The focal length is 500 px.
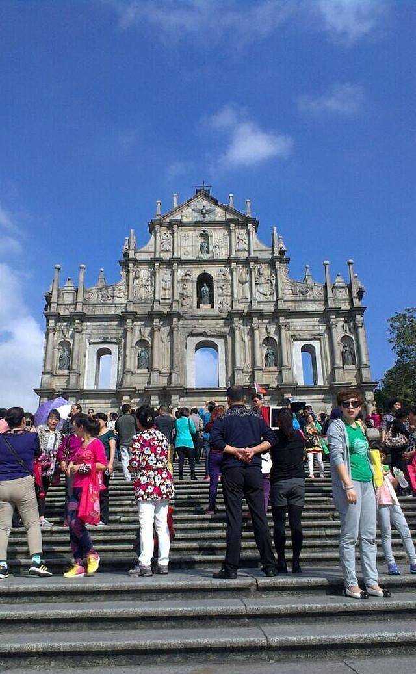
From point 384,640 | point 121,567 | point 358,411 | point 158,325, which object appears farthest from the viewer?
point 158,325

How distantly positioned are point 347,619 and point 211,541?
122 inches

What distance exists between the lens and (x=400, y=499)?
27.8 feet

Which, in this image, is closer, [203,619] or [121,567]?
[203,619]

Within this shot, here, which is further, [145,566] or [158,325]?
[158,325]

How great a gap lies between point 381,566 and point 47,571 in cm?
377

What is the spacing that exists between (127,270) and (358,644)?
25057 mm

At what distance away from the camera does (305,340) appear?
25.6 metres

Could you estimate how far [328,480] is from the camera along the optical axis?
33.8 ft

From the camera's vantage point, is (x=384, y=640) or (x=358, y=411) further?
(x=358, y=411)

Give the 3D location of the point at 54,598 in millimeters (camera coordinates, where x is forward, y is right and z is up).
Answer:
(4508, -1377, -2340)

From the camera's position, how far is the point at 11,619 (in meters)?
3.93

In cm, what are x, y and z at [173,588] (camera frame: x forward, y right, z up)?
(448, -30, -224)

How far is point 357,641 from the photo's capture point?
140 inches

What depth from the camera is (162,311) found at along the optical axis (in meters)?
25.8

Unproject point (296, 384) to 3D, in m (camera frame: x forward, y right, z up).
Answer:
(23.98, 4.20, -2.26)

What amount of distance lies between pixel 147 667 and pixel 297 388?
21.2m

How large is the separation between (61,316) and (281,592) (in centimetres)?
2310

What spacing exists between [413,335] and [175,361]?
16029mm

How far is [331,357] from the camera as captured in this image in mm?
25016

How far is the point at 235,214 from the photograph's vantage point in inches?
1129

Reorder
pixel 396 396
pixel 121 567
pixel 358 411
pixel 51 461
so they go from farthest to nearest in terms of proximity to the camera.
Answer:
pixel 396 396
pixel 51 461
pixel 121 567
pixel 358 411

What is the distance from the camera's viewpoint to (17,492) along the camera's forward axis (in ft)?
17.7
